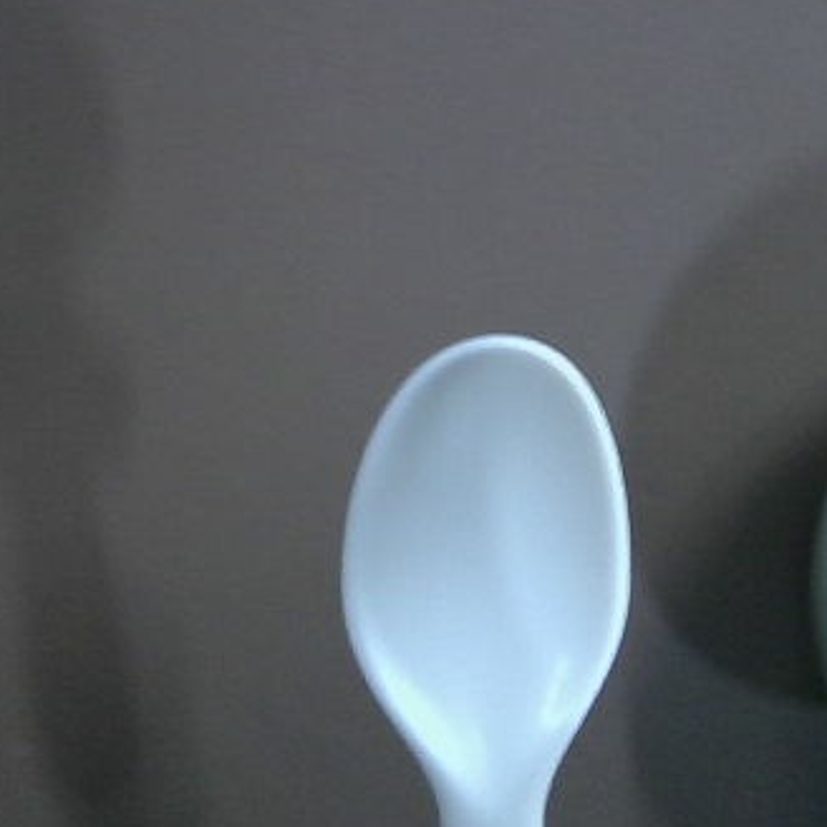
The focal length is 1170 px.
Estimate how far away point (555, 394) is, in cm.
15.2
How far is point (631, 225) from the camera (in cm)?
25.2
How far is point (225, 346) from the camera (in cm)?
23.9
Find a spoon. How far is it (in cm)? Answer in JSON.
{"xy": [487, 530], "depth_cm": 14.7}
